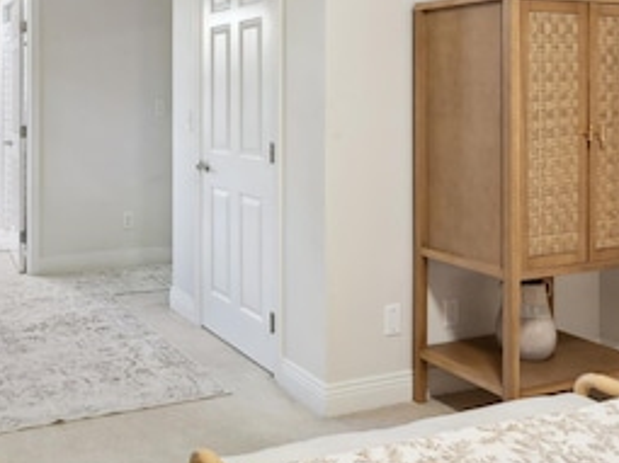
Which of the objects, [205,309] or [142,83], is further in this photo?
[142,83]

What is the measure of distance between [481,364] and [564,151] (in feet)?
3.06

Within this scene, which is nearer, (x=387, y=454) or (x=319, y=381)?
(x=387, y=454)

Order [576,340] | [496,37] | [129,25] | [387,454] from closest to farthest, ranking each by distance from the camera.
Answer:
[387,454] → [496,37] → [576,340] → [129,25]

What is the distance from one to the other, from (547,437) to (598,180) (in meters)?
1.85

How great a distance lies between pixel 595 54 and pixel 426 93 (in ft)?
2.13

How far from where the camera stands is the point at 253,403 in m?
3.31

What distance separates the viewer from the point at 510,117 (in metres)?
2.85

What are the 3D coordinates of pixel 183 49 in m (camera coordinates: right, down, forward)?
(-0.76, -1.10, 4.12)

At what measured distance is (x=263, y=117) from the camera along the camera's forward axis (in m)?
3.51

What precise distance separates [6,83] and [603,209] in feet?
15.7

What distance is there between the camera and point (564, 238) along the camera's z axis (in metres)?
3.12

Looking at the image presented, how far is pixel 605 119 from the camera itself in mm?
3183

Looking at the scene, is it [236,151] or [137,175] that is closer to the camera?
[236,151]

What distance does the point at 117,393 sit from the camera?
3.24 m

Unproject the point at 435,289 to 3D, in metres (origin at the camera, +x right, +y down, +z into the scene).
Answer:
(0.53, 0.24, 3.52)

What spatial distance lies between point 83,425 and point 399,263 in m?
1.54

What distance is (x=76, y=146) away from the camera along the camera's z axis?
5130mm

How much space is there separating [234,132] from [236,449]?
1.62 meters

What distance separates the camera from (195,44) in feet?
13.2

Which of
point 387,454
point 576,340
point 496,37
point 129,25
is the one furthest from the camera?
point 129,25

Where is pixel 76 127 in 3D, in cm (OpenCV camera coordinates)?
(-177, -78, 510)

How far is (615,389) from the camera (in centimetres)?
213
